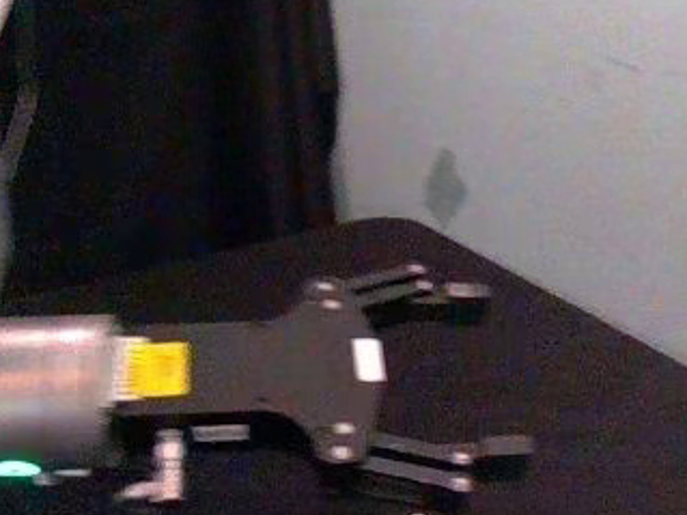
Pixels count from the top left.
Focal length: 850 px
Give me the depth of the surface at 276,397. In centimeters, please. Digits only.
29.7
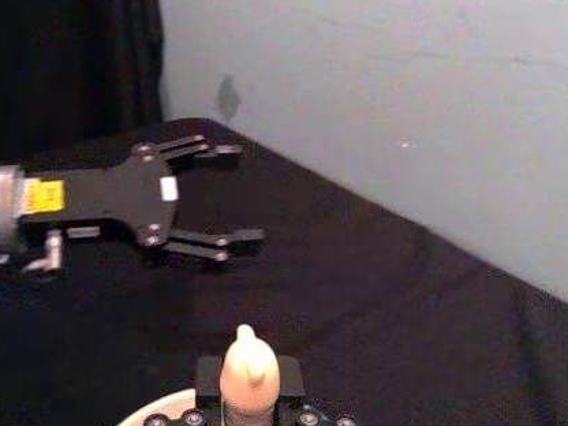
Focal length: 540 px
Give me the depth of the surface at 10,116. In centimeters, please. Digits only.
85.1
